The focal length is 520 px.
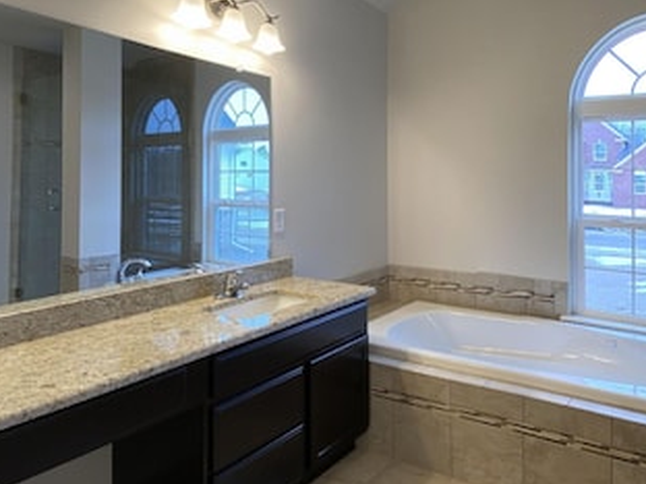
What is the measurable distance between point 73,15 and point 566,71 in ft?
8.23

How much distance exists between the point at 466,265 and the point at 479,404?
1.34 metres

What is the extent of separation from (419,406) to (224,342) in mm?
1077

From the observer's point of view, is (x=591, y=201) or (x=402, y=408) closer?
(x=402, y=408)

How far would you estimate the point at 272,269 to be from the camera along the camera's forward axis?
9.15 ft

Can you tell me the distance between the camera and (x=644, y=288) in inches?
111

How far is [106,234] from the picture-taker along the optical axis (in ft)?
6.98

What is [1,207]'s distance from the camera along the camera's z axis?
5.94 ft

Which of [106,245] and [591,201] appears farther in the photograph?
[591,201]

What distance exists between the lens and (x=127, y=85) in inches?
86.1

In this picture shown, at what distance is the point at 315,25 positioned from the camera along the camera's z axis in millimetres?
3026

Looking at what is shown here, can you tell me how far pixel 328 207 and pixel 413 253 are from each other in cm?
82

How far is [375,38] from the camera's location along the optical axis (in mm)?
3510

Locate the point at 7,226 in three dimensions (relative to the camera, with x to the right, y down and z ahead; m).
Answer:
(-1.00, -0.05, 1.82)

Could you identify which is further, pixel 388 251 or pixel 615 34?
pixel 388 251

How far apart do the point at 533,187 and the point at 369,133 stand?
114 centimetres

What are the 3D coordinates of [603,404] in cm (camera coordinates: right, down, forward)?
(112, 65, 194)

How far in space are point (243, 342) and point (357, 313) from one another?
74 centimetres

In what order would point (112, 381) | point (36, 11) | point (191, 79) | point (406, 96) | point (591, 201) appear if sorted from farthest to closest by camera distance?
point (406, 96)
point (591, 201)
point (191, 79)
point (36, 11)
point (112, 381)

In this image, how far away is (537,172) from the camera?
3.05 m

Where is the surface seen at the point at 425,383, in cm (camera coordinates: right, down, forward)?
(49, 66, 237)

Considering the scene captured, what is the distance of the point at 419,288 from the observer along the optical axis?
3606 millimetres

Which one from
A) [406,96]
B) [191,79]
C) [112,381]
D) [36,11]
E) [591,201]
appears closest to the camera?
[112,381]
